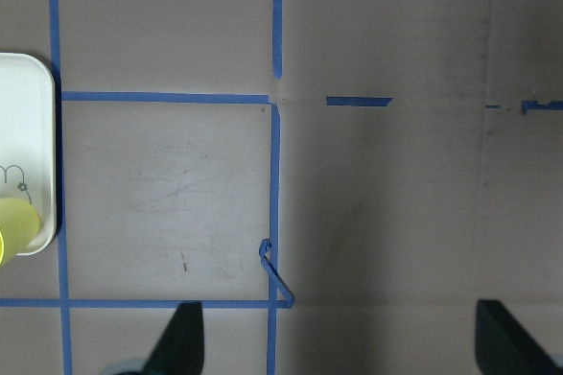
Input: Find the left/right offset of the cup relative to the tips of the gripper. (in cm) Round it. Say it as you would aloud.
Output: Left: thirty-one centimetres
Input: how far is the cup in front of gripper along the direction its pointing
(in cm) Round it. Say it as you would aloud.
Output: Thirty centimetres
